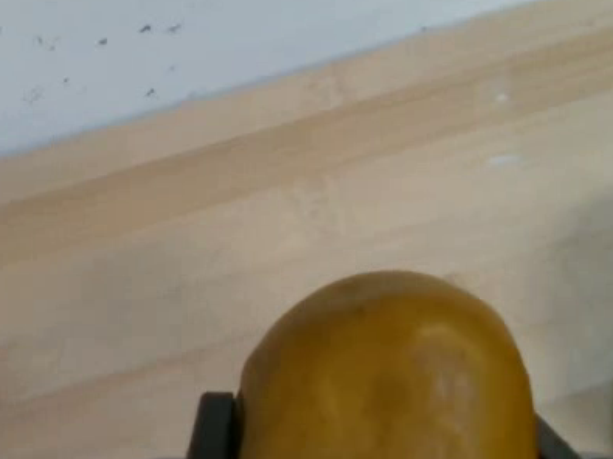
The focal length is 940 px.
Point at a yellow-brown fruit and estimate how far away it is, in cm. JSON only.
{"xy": [399, 431], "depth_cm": 14.3}
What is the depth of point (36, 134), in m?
0.37
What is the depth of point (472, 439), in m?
0.14
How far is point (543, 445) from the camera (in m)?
0.15
